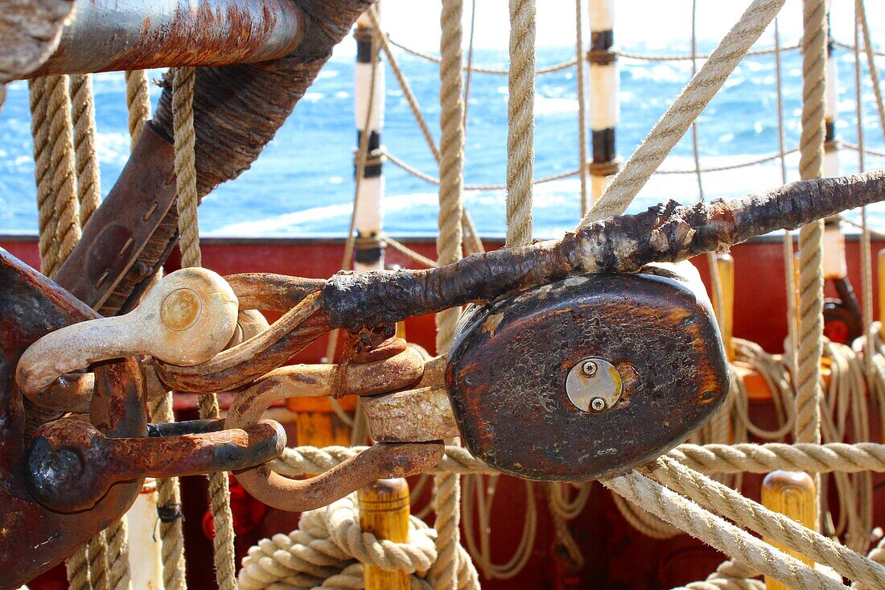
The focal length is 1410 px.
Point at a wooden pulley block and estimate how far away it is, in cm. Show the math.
Pixel: (586, 375)
Edges: (453, 410), (718, 340)
Apparent size = sqrt((718 - 453)^2 + (410 - 340)^2) = 274 px
True size ≈ 23.0 cm
Distance from the camera = focal length * true size / apparent size = 1410 * 23.0 / 274 = 118.4 cm
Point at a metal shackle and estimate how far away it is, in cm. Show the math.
Pixel: (143, 331)
Edges: (16, 371), (236, 300)
Apparent size = sqrt((236 - 16)^2 + (371 - 300)^2) = 231 px
True size ≈ 18.8 cm
Distance from the camera = focal length * true size / apparent size = 1410 * 18.8 / 231 = 114.8 cm
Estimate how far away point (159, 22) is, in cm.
118.0
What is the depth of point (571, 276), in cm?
117.0
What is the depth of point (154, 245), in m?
1.627
